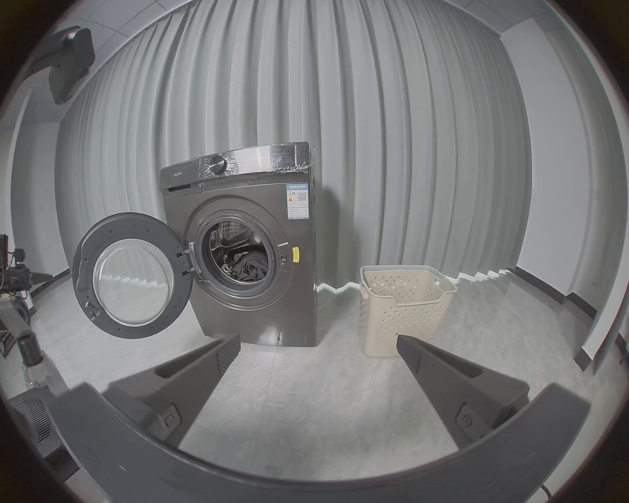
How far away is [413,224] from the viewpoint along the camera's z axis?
1.088 meters

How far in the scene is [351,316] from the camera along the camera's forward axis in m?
0.958

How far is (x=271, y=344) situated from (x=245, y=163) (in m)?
0.769

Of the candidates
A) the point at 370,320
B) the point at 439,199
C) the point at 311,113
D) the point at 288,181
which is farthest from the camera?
the point at 439,199

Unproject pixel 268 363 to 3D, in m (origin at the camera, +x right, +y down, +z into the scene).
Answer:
(-0.206, 0.497, 0.659)

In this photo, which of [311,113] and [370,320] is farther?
[311,113]

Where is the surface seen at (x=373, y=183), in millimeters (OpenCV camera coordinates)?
(375, -434, 1009)

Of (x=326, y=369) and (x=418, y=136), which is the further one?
(x=418, y=136)

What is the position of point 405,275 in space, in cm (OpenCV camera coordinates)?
(44.5, 11.8, 77.6)

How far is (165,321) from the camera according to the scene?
1.631ft

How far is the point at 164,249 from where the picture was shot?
485 mm

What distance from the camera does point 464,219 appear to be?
1.035 m

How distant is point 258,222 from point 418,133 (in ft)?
3.747

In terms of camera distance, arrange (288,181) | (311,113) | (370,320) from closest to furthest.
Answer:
(288,181) < (370,320) < (311,113)

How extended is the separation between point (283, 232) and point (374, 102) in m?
1.009

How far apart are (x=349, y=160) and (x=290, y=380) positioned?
1197 millimetres

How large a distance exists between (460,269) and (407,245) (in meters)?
0.632

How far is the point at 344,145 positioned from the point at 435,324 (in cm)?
104.5

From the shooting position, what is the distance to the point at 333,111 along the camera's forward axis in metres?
0.840

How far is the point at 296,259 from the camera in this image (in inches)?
22.87

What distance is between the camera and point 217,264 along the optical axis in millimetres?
705

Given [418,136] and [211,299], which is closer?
[211,299]

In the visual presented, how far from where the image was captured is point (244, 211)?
53.7cm
